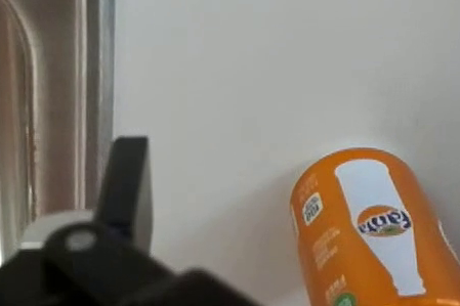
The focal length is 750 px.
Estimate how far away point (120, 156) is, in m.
0.146
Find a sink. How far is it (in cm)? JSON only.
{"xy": [65, 46], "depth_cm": 29.2}
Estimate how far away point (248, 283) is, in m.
0.348
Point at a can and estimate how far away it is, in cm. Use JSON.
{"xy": [381, 239], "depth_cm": 26.2}
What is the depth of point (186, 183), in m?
0.323
